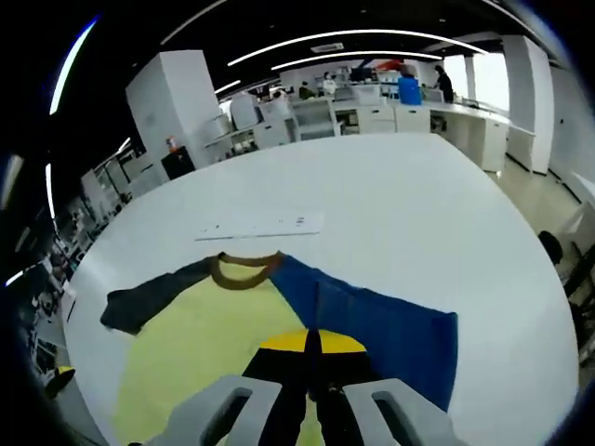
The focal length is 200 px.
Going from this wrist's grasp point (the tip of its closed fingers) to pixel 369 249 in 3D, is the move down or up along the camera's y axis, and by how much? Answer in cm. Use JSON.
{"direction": "up", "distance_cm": 3.8}

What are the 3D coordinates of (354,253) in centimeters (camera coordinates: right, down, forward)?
(6.7, 2.2, 28.0)

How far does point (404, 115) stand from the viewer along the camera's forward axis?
5.105 feet

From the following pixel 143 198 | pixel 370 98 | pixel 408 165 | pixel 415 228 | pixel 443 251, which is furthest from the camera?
pixel 370 98

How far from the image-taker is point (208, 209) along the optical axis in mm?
507

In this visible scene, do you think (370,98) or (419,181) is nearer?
(419,181)

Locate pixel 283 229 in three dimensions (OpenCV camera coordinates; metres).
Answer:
(-0.046, -0.016, 0.358)

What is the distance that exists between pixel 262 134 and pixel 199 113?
1.15 m

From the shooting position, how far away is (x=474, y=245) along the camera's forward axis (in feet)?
0.75

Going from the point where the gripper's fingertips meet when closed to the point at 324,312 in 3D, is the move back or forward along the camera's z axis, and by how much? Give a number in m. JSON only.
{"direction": "forward", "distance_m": 0.086}

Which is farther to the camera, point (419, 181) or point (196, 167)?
point (196, 167)

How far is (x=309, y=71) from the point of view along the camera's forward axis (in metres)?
4.44

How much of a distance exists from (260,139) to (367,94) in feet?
4.08

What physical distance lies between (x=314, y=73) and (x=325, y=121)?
4724 millimetres

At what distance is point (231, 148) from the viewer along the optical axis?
2594 mm

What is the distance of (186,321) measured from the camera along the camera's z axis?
0.24m

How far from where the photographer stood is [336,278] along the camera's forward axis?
24.9 centimetres

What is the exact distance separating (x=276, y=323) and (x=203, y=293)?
0.14 metres

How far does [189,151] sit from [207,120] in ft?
1.93

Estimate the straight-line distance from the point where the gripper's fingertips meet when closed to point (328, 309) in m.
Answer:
0.09

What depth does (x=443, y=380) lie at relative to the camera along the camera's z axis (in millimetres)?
116

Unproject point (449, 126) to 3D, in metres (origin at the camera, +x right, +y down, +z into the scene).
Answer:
(2.188, -1.725, 2.117)

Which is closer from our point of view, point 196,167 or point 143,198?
point 143,198

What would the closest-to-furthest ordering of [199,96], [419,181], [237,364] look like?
[237,364] → [419,181] → [199,96]

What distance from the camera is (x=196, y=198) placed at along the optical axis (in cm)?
60.5

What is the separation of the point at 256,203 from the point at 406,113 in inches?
77.24

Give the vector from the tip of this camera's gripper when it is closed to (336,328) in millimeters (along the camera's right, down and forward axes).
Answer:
(18, 42, 68)
